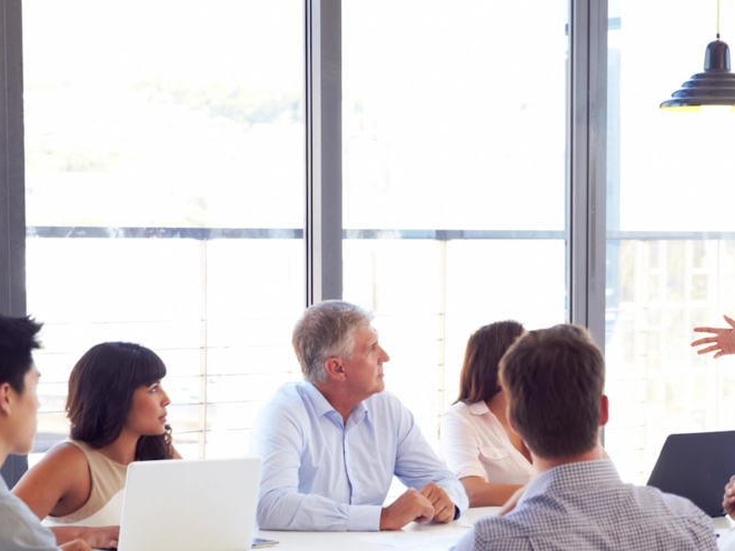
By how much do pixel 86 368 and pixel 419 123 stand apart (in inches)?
68.2

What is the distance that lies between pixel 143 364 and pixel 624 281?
2225 mm

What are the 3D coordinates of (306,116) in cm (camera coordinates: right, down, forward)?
(-20, -52, 360)

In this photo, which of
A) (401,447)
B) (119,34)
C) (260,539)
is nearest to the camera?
(260,539)

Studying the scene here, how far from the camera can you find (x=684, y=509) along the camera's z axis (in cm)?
161

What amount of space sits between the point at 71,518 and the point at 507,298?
6.61 feet

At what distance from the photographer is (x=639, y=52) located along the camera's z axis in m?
4.09

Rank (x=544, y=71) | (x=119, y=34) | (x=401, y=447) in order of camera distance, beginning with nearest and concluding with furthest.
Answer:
1. (x=401, y=447)
2. (x=119, y=34)
3. (x=544, y=71)

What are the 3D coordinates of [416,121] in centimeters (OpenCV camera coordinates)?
(17, -54, 379)

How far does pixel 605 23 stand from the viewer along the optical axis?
156 inches

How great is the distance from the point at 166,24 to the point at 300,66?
1.46 ft

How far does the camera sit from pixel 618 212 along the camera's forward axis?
13.4 feet

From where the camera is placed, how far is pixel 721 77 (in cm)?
283

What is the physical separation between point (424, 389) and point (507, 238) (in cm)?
63

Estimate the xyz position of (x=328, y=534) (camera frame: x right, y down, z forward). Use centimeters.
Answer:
(-8, 56, 237)

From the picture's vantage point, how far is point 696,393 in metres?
4.36

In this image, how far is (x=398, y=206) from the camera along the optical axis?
148 inches

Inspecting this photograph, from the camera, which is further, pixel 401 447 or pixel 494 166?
pixel 494 166

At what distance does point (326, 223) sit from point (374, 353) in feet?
2.96

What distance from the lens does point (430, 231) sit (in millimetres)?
3836

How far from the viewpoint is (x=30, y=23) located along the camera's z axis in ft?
10.6

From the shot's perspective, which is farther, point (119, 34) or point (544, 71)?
point (544, 71)

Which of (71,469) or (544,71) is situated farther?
(544,71)
